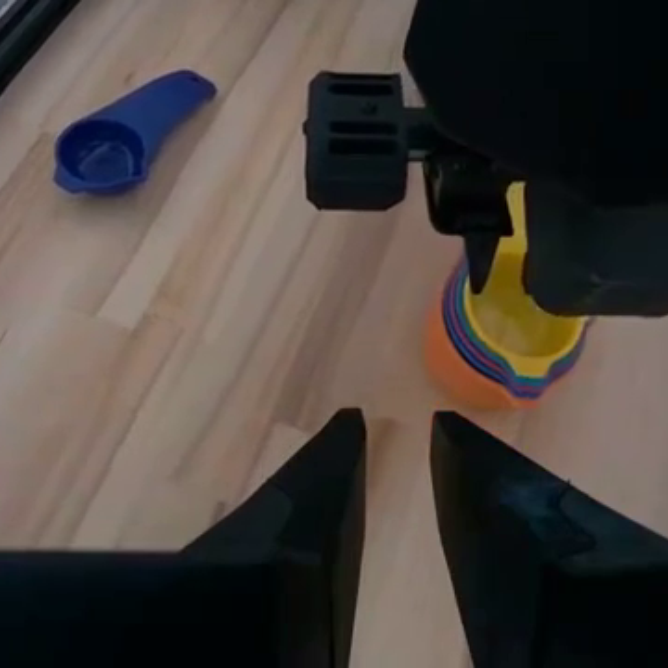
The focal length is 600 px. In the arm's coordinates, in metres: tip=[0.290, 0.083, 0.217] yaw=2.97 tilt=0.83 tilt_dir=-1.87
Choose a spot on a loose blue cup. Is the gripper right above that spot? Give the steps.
Loose blue cup: pixel (125, 136)
Where the gripper would land: (315, 575)
Gap right in the picture ≈ -0.131 m
Gap up in the picture ≈ 0.252 m
Picture right, in the arm's axes = (cos(yaw), sin(yaw)) = (cos(2.97), sin(2.97)) = (-0.985, 0.171)
Picture up, in the arm's axes = (-sin(yaw), cos(yaw)) = (-0.171, -0.985)
Move = gap right × picture right + gap up × picture up = -0.131 × (-0.985, 0.171) + 0.252 × (-0.171, -0.985) = (0.086, -0.271) m
Goal = tip + move = (0.290, 0.083) + (0.086, -0.271) = (0.376, -0.188) m
Distance to move = √(0.086² + (-0.271)²) = 0.284 m
Lined up (within 0.02 m)? 0.284 ≥ 0.02, so no
